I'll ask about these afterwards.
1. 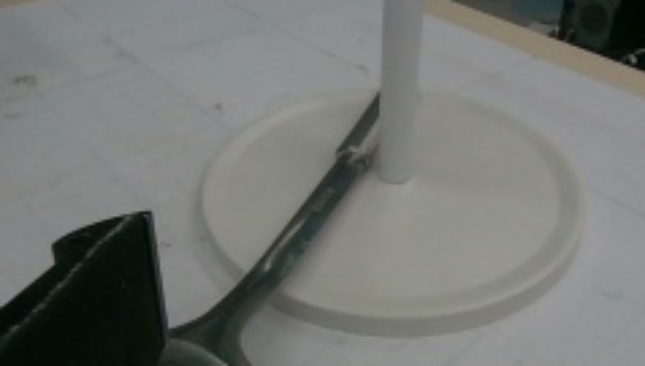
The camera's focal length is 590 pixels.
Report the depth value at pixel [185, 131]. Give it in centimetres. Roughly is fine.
40 centimetres.
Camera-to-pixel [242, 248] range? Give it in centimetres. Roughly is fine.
28 centimetres.
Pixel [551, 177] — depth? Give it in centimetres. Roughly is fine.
32 centimetres.
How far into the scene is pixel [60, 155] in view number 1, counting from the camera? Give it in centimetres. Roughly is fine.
38 centimetres.
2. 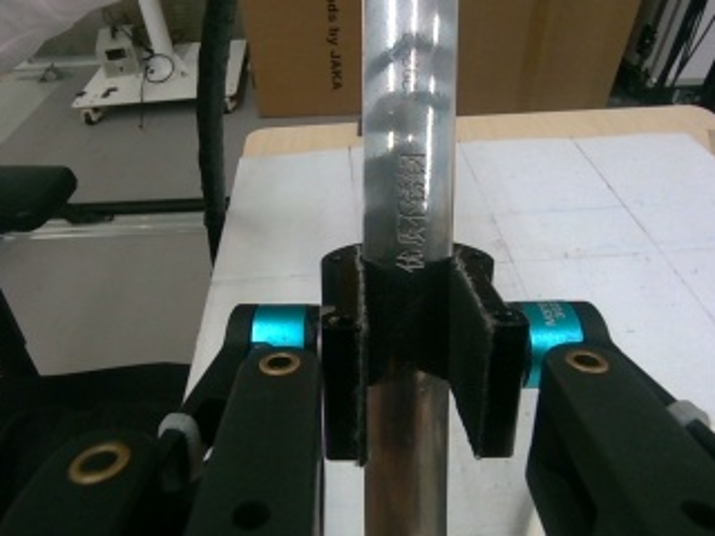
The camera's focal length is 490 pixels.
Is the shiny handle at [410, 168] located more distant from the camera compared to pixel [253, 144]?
No.
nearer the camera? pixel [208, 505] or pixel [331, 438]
Pixel [208, 505].
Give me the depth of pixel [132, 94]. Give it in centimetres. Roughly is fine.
226 centimetres.
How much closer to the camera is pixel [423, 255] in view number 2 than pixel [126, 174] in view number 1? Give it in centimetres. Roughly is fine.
26 centimetres.
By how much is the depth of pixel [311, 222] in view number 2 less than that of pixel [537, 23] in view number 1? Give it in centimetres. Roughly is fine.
202 centimetres.
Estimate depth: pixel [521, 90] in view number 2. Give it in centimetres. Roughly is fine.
205 centimetres.
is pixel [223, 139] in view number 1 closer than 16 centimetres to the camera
No.
